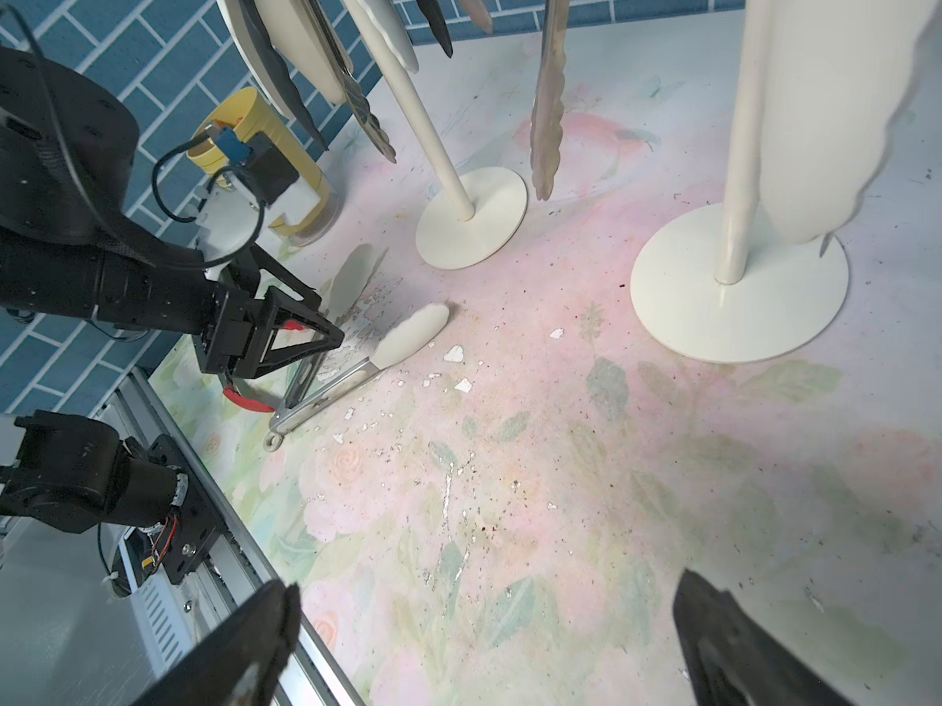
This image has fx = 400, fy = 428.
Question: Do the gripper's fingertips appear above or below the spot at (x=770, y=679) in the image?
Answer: above

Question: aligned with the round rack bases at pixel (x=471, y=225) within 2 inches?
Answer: yes

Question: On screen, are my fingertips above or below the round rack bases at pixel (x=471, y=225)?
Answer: below

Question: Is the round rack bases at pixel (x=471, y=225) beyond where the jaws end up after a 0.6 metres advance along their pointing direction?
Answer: no

